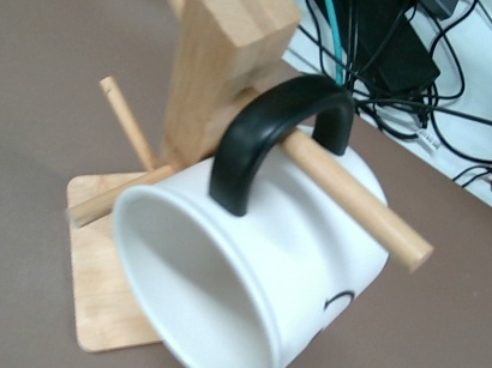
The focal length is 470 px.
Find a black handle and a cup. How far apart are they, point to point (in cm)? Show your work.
Black handle: pixel (286, 106), depth ≈ 14.4 cm
Cup: pixel (286, 253), depth ≈ 16.0 cm
Offset across the image ≈ 4.7 cm
Depth offset = 16.0 - 14.4 = 1.6 cm
Straight-line distance = √(offset across the image² + depth offset²) = √(4.7² + 1.6²) = 5.0 cm
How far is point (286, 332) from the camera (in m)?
0.155
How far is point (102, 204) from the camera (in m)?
0.215
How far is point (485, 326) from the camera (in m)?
0.520
